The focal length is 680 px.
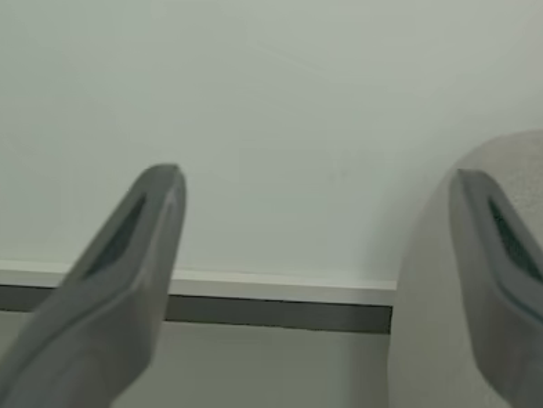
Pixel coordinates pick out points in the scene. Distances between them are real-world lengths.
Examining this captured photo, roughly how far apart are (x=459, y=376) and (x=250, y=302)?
16.96 inches

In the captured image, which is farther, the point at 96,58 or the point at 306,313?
the point at 306,313

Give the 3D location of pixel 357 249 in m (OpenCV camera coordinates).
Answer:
(0.089, 0.048, 0.725)

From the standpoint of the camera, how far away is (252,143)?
0.66m

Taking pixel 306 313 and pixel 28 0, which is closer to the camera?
pixel 28 0

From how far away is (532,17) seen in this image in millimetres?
564

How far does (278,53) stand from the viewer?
0.61 m

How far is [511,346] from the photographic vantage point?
81 millimetres

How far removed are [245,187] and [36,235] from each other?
24.1 centimetres

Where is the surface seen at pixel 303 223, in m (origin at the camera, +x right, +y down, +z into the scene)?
(0.031, 0.019, 0.711)

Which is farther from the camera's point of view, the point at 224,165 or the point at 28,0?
the point at 224,165

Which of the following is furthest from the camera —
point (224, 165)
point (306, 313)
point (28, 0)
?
point (306, 313)

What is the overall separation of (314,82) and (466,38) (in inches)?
5.69

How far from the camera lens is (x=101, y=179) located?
705 millimetres

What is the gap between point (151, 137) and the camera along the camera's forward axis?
2.202 feet

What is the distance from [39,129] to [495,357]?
2.150 ft

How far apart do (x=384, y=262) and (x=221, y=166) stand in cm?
20.5

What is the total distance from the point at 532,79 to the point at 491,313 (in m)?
0.57

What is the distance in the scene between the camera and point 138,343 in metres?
0.09

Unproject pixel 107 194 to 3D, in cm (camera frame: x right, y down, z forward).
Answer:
(-17.3, -1.2, 71.5)

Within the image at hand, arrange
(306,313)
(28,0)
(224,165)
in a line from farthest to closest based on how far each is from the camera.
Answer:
(306,313), (224,165), (28,0)

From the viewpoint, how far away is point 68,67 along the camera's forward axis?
638 mm

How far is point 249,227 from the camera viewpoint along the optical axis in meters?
0.72
